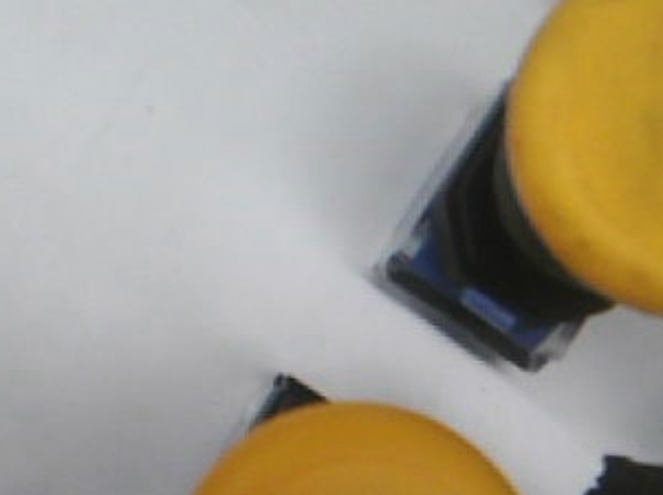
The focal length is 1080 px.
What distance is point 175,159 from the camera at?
approx. 18.2 centimeters
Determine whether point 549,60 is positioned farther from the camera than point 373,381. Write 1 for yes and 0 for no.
0
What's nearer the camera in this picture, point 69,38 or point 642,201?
point 642,201
